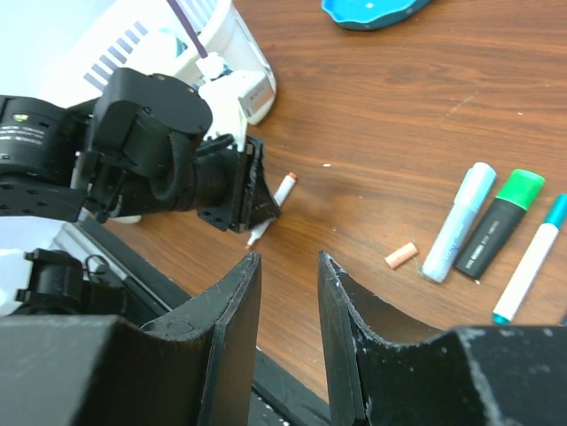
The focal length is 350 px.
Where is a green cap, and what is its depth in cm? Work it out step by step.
Location: (520, 190)
Edge pixels: (512, 202), (531, 172)
Size in the image = sqrt((531 - 512)**2 + (202 - 172)**2) = 36 px
Physical size ~ 3.1 cm
Distance = focal length * physical size / size in the image = 350 * 3.1 / 36 = 30.1 cm
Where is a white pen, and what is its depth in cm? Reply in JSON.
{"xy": [290, 179], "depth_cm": 44.5}
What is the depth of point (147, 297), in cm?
49.6
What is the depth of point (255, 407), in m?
0.355
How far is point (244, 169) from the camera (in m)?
0.338
